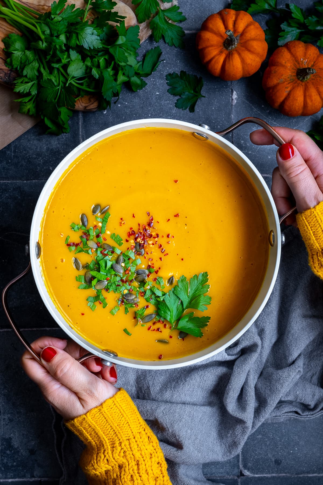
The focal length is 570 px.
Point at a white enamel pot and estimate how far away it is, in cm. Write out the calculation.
Location: (271, 242)
Endpoints: (20, 337), (283, 141)
Apparent size = √((283 - 20)² + (337 - 141)²) = 328 px
True size ≈ 33.7 cm
Depth = focal length · true size / apparent size = 570 · 33.7 / 328 = 58.6 cm
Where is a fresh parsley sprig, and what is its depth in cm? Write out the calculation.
Location: (186, 302)
Endpoints: (178, 329), (200, 273)
Apparent size = √((200 - 178)² + (329 - 273)²) = 60 px
True size ≈ 6.3 cm
Depth = focal length · true size / apparent size = 570 · 6.3 / 60 = 59.9 cm
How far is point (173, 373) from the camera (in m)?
0.689
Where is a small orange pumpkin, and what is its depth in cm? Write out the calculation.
Location: (231, 45)
Endpoints: (210, 15), (252, 73)
Apparent size = √((252 - 210)² + (73 - 15)²) = 72 px
True size ≈ 8.6 cm
Depth = focal length · true size / apparent size = 570 · 8.6 / 72 = 68.1 cm
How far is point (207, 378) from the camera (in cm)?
68.4
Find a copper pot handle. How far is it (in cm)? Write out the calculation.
Location: (267, 129)
Endpoints: (243, 118), (296, 209)
Apparent size = √((296 - 243)² + (209 - 118)²) = 105 px
True size ≈ 11.1 cm
Depth = focal length · true size / apparent size = 570 · 11.1 / 105 = 60.3 cm
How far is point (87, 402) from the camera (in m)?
0.615
